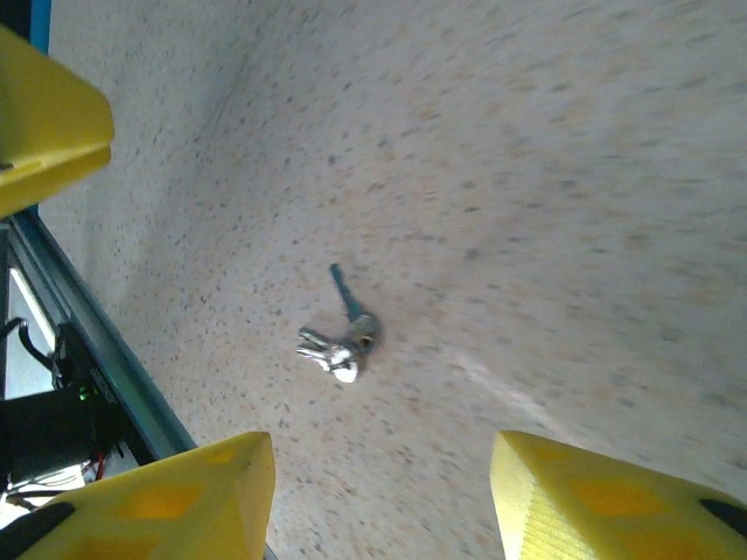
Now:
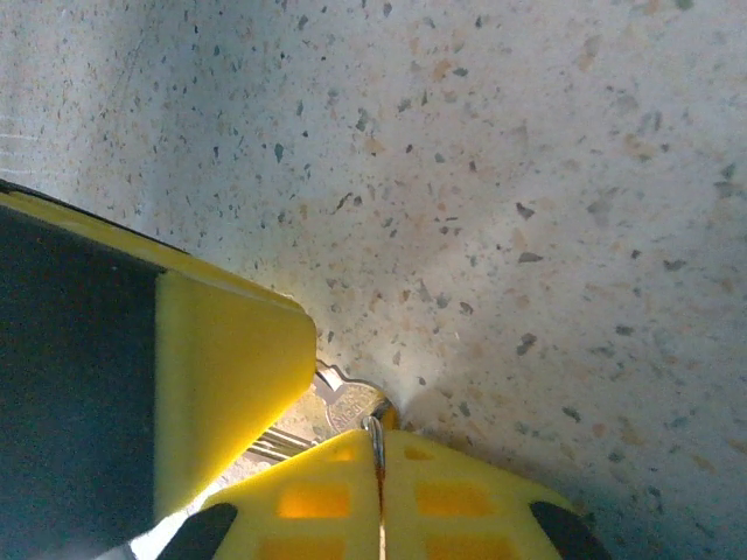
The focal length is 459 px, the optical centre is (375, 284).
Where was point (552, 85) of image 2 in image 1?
[478, 123]
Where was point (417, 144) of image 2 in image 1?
[413, 153]
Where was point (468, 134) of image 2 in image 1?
[440, 148]
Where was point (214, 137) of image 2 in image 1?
[286, 152]
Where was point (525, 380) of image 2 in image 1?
[471, 273]
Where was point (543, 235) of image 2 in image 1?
[476, 197]
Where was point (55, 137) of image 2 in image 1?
[150, 156]
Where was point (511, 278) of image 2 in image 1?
[463, 220]
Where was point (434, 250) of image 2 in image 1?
[423, 210]
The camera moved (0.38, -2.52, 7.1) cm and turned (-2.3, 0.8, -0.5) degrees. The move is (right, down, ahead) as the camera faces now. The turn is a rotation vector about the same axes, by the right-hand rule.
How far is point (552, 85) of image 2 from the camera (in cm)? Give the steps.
In image 1: (478, 123)
Lens distortion: small
With the camera's turn undone = (478, 123) rotated by (2.3, -0.8, 0.5) degrees = (474, 103)
Shift in x = 474 - 552 = -78 px
Pixels from centre = 474 - 375 = 99 px
Depth = (focal length × move right - pixels from centre × move ahead) / shift = (459 × 0.38 - 99 × 7.1) / (-78) = (174.42 - 702.9) / (-78) = -528.48 / (-78) = 6.8 cm
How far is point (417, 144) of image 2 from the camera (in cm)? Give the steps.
In image 1: (413, 153)
Lens distortion: small
With the camera's turn undone = (413, 153) rotated by (2.3, -0.8, 0.5) degrees = (408, 133)
Shift in y = 133 - 144 = -11 px
Pixels from centre = 133 - 284 = -151 px
Depth = (focal length × move down - pixels from centre × move ahead) / shift = (459 × (-2.52) - (-151) × 7.1) / (-11) = (-1156.68 - (-1072.1)) / (-11) = -84.58 / (-11) = 7.7 cm
